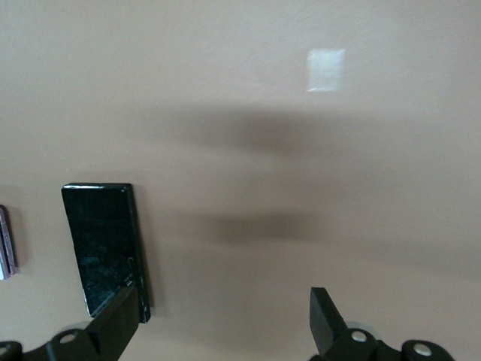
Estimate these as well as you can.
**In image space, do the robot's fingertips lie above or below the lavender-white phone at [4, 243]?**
below

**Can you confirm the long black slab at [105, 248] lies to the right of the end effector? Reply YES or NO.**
NO

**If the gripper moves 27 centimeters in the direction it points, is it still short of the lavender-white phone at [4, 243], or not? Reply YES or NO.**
NO

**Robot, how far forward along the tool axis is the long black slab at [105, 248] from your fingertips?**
0.135 meters

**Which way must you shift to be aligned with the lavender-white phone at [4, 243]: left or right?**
left

